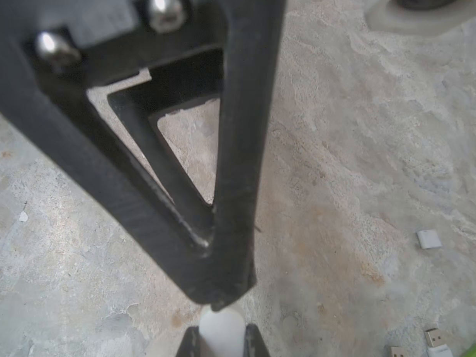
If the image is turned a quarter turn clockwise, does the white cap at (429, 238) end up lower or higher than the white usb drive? Lower
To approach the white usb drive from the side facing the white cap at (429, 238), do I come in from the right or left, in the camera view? Right
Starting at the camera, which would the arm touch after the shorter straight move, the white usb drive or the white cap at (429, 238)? The white usb drive
